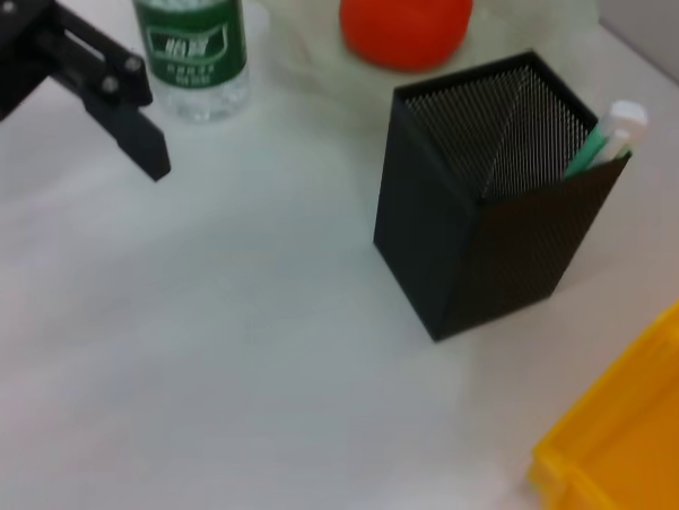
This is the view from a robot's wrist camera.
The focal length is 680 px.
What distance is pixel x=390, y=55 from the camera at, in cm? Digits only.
43.9
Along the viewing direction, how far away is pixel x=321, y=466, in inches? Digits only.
12.0
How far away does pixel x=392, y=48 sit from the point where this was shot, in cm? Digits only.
43.4
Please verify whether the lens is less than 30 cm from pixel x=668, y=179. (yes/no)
No
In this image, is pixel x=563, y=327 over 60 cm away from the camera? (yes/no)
No
